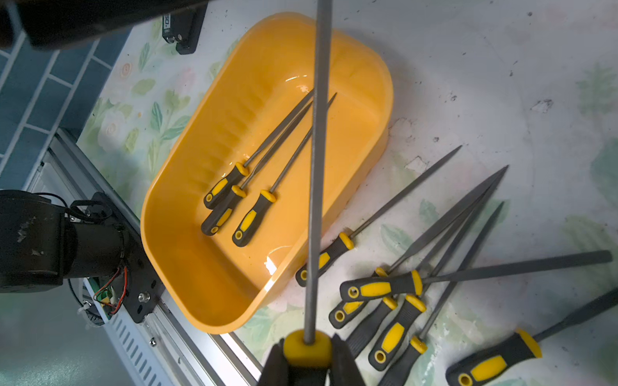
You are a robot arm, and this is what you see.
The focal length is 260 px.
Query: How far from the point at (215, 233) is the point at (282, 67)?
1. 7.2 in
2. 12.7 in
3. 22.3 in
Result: 1. 7.2 in
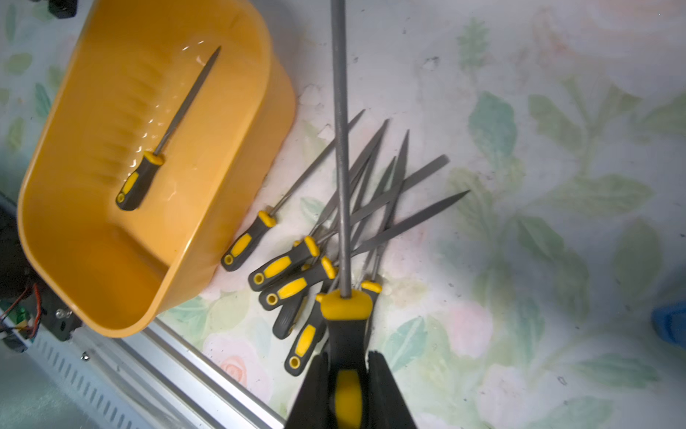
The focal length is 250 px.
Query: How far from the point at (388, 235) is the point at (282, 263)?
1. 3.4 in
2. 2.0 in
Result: 1. 3.4 in
